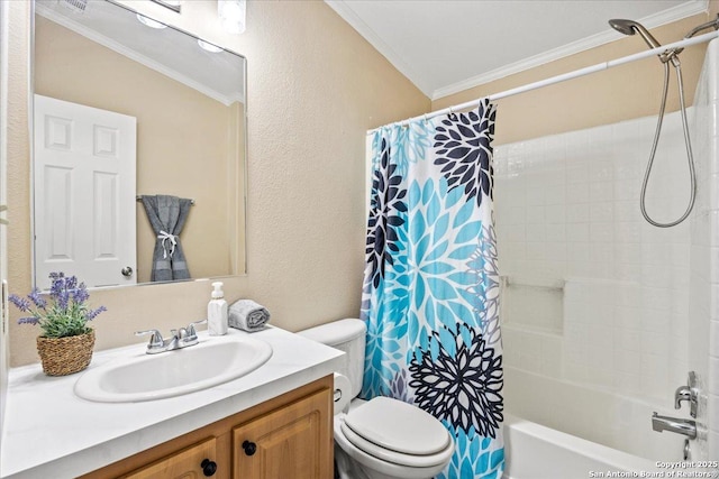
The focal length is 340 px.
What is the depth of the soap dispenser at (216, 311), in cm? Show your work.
Endpoints: (217, 281), (217, 336)
Actual size: about 21.1 cm
Size in pixels = 336 - 281 = 55 px
Depth = focal length * actual size / size in pixels = 340 * 21.1 / 55 = 130.4 cm
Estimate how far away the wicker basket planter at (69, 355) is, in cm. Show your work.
Endpoints: (36, 346), (94, 346)
Actual size: about 15.8 cm
Size in pixels = 94 - 36 = 58 px
Depth = focal length * actual size / size in pixels = 340 * 15.8 / 58 = 92.6 cm
